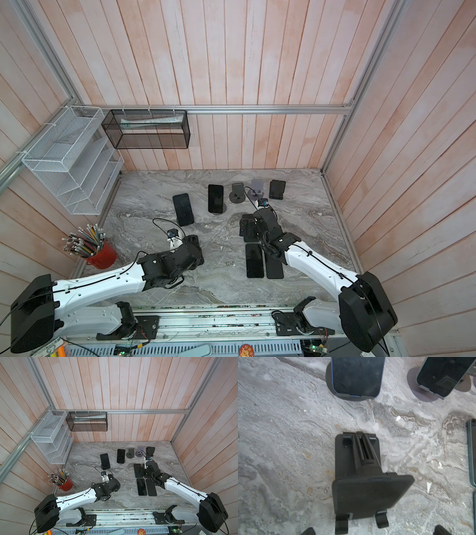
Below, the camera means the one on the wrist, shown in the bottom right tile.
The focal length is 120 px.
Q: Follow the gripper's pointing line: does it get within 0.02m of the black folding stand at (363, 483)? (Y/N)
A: N
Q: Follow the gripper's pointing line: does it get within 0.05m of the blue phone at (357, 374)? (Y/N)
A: N
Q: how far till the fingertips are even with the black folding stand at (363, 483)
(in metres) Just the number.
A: 0.008
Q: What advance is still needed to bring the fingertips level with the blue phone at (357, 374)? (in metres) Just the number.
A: 0.133
